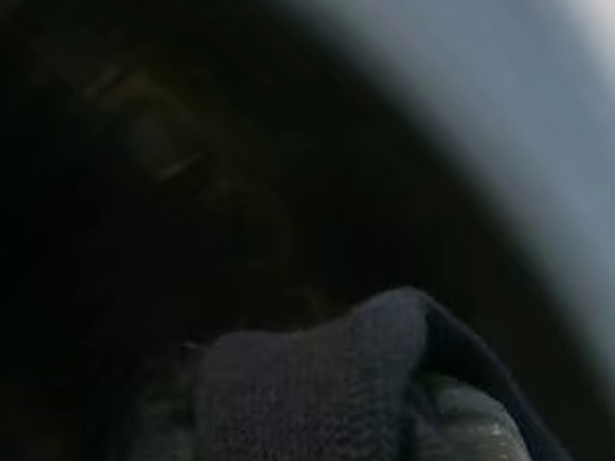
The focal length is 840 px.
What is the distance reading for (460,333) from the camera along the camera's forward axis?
0.086 metres

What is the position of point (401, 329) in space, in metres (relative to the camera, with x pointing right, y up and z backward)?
(0.008, -0.009, -0.072)

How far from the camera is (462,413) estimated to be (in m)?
0.072

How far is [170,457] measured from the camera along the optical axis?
0.062 meters

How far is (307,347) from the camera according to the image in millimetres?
69

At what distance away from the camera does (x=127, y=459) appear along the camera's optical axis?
0.207 ft

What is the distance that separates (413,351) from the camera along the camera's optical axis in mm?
70

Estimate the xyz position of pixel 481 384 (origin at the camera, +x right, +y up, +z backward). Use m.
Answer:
(0.017, -0.015, -0.082)

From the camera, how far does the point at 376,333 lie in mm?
70

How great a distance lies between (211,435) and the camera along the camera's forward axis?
0.062 metres

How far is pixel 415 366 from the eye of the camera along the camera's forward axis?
6.9cm
